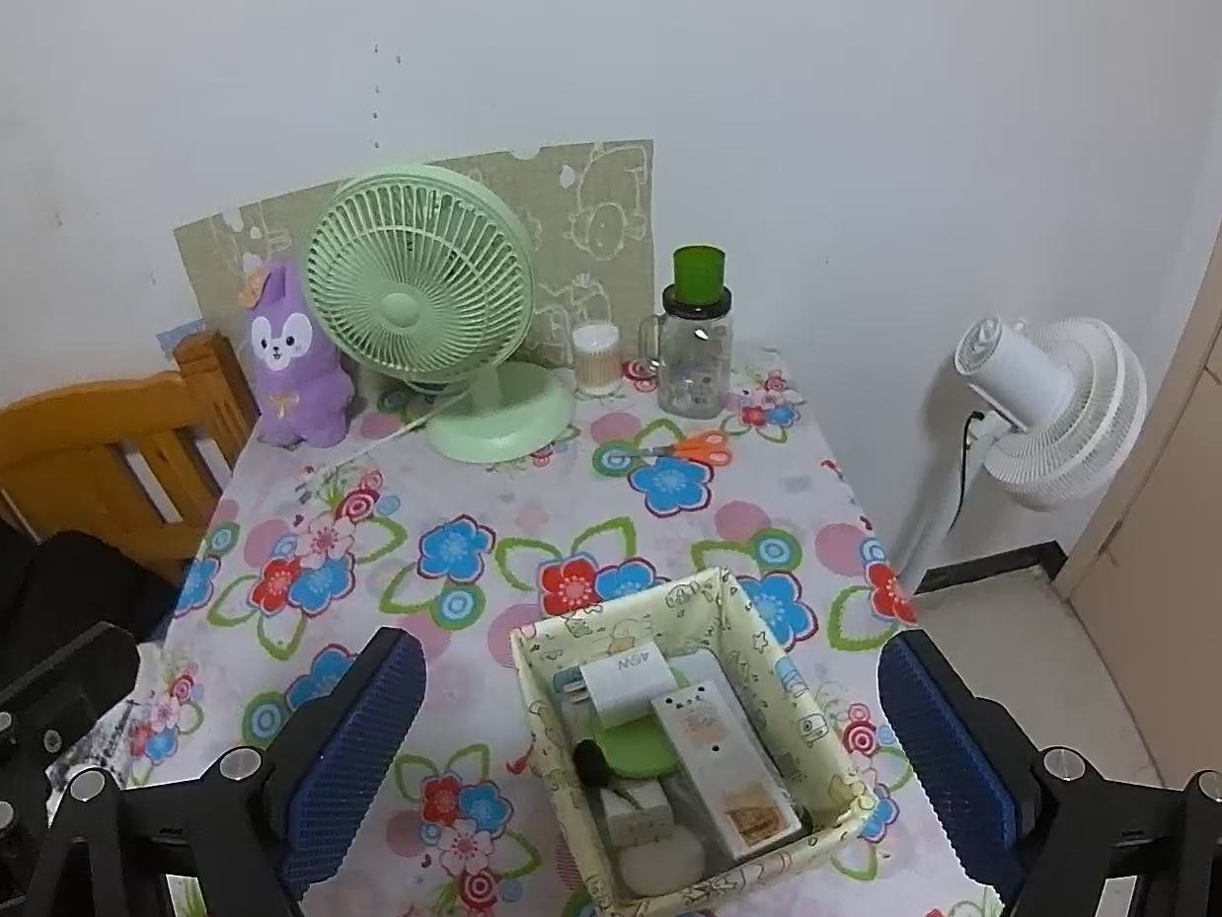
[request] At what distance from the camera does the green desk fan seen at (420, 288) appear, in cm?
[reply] 45.2 cm from the camera.
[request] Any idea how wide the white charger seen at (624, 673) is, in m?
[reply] Close to 0.057 m.
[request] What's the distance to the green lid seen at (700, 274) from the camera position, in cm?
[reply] Estimated at 57.8 cm.
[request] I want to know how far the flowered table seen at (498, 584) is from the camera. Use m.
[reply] I'd estimate 0.521 m.
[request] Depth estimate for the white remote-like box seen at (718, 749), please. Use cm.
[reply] 34.1 cm.
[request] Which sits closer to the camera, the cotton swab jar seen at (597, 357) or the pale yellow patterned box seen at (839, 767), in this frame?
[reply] The pale yellow patterned box, I think.
